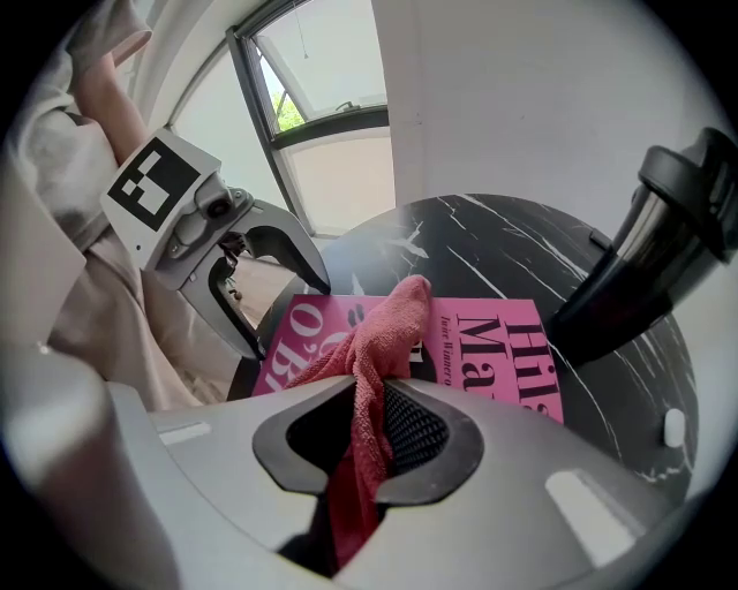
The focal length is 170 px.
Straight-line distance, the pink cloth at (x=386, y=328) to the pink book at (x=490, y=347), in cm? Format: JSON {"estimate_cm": 8.4}
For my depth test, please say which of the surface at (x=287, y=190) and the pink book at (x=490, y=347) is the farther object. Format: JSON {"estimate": "surface at (x=287, y=190)"}
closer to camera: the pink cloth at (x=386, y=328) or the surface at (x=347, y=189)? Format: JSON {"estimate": "pink cloth at (x=386, y=328)"}
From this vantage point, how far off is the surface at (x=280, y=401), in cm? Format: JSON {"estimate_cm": 6.4}
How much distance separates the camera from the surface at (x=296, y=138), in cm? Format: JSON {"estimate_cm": 85.6}
